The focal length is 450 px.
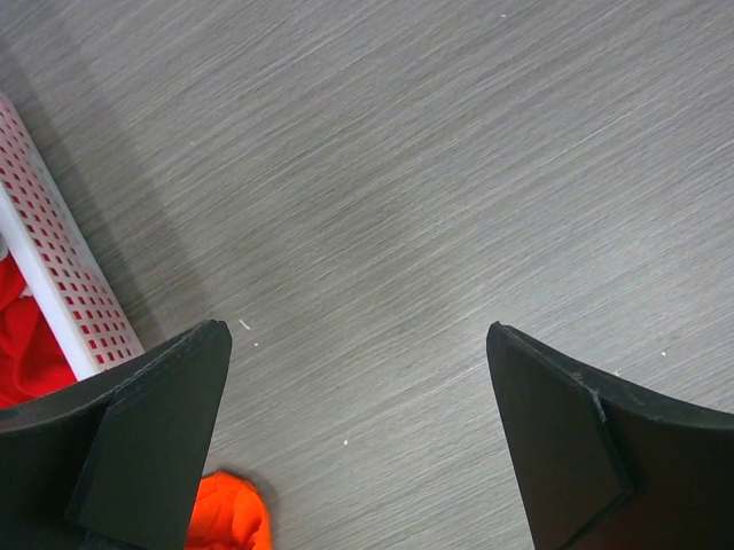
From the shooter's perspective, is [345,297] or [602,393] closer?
[602,393]

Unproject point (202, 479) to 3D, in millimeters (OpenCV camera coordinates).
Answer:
(-131, 160, 353)

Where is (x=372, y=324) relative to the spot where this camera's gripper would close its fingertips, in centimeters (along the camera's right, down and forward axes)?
(0.6, 1.7, 18.7)

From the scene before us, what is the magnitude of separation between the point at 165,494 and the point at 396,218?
256mm

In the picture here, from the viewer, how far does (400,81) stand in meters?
0.326

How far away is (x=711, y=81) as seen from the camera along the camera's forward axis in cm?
30.1

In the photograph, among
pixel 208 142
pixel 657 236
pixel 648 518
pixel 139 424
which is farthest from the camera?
pixel 208 142

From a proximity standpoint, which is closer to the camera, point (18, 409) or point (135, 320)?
point (18, 409)

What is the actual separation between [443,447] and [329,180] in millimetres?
216

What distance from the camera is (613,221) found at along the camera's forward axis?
313 millimetres

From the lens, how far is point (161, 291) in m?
0.355

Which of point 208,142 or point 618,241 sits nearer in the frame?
point 618,241

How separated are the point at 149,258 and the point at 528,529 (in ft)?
1.167

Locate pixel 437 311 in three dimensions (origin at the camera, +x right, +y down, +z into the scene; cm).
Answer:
(5.1, 2.5, 33.0)

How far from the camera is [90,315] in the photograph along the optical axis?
11.64 inches

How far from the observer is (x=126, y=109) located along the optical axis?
35.2 cm

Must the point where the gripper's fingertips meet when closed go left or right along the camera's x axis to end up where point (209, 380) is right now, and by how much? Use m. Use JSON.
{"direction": "left", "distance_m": 0.043}

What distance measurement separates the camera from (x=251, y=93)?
0.339 meters

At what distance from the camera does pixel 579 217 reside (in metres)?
0.315

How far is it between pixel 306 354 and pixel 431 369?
0.311 feet

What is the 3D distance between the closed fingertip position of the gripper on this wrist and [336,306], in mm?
191

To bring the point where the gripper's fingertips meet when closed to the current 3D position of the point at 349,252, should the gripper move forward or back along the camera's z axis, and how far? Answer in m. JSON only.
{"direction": "forward", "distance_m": 0.187}

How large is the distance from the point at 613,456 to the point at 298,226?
28.8 cm

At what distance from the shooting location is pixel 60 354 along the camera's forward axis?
0.273 m

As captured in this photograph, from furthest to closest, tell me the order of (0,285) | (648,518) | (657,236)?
(657,236), (0,285), (648,518)

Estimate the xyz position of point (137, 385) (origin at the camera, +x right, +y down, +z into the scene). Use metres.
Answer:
(-0.047, 0.022, 0.091)

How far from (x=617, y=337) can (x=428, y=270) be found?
0.141 m
